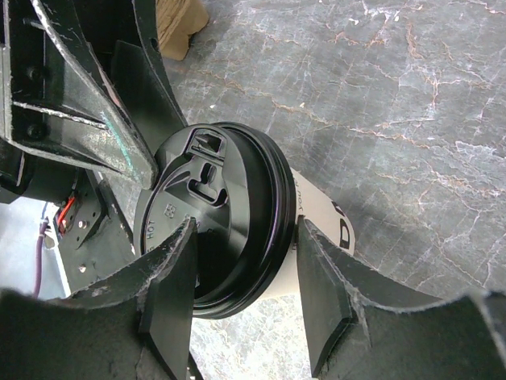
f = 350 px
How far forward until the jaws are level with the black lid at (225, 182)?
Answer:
0.8 centimeters
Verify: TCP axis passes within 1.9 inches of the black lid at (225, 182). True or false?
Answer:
true
